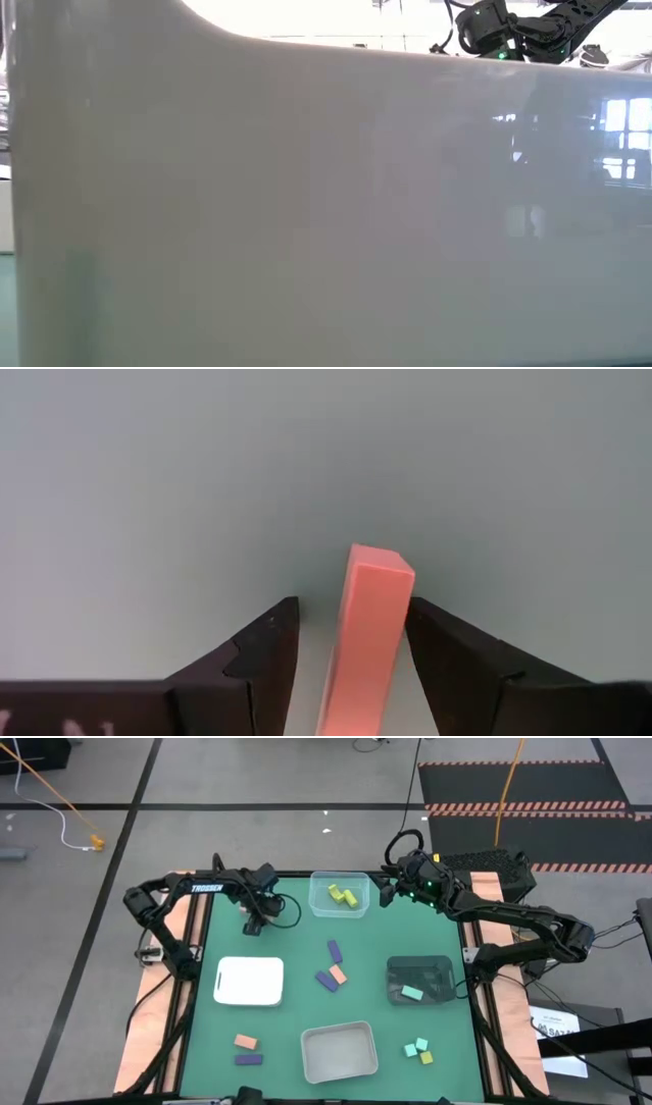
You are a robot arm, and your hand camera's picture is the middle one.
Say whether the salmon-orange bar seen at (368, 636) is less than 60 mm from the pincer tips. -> yes
